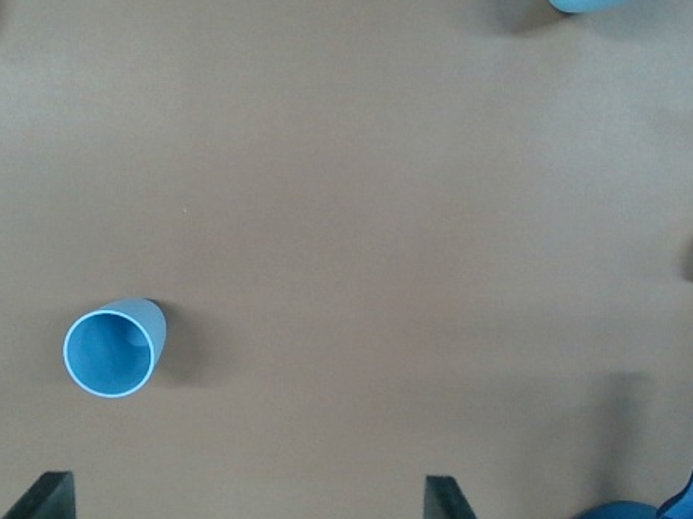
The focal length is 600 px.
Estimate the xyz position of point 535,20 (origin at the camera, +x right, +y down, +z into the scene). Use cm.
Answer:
(17.9, -22.8, 58.7)

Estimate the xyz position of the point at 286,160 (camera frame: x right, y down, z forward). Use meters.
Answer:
(-0.060, -0.098, 0.586)

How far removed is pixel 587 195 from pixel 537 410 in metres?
0.231

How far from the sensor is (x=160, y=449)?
62.2cm

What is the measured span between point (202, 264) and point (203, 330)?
69mm

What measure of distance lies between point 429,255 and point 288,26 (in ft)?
0.861

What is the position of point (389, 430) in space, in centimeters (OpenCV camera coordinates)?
(4.5, 18.4, 64.0)

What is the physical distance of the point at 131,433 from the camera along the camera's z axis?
0.616 meters

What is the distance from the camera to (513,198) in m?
0.612

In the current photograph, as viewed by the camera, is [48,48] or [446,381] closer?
[48,48]

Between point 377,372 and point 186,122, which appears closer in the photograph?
point 186,122

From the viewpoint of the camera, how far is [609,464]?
26.32 inches

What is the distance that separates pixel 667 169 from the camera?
0.621 metres

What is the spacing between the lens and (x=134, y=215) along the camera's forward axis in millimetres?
581

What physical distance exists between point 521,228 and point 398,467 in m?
0.286

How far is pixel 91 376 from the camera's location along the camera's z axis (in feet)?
1.667

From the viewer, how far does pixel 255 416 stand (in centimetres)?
62.5

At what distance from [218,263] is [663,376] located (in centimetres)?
48.4

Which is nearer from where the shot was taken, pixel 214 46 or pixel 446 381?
pixel 214 46

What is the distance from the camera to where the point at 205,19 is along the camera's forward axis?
1.833 feet

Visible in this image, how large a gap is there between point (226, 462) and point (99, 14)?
473mm
